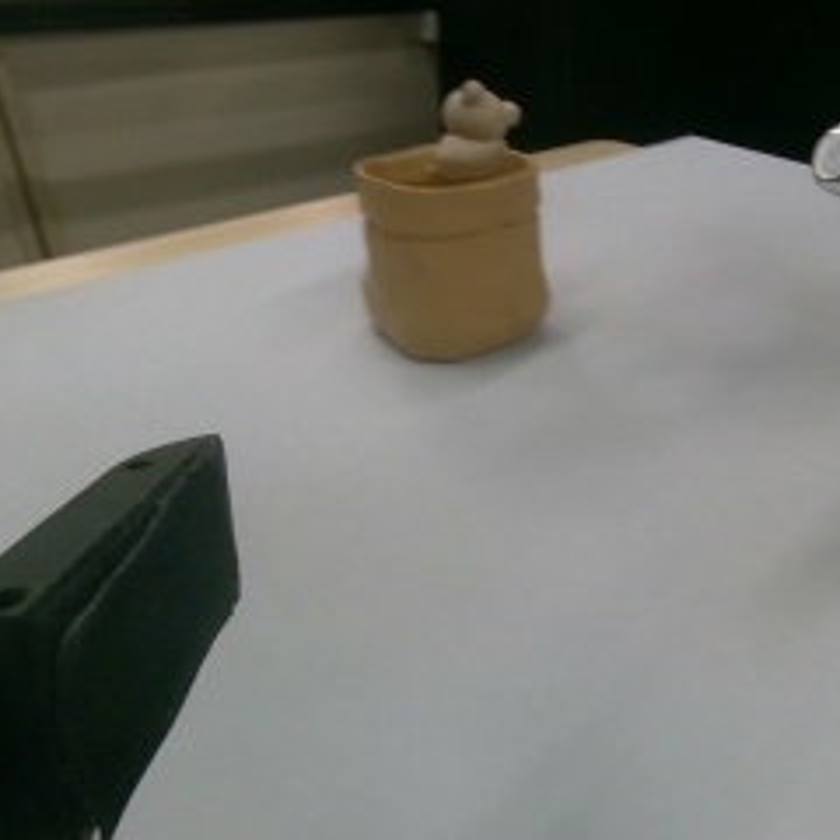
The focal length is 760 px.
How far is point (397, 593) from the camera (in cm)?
22.3
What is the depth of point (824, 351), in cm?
35.3
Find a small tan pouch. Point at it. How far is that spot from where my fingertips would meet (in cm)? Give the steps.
Where the fingertips would meet: at (555, 471), depth ≈ 11.4 cm
Small tan pouch: at (449, 253), depth ≈ 30.5 cm
Forward = object depth - fingertip depth = 30.5 - 11.4 = 19.1 cm
Right of the fingertips ≈ -2.6 cm
Down from the fingertips ≈ -7.5 cm
Distance = √(forward² + right² + down²) = √(19.1² + (-2.6)² + (-7.5)²) = 20.7 cm
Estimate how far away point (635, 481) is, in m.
0.269
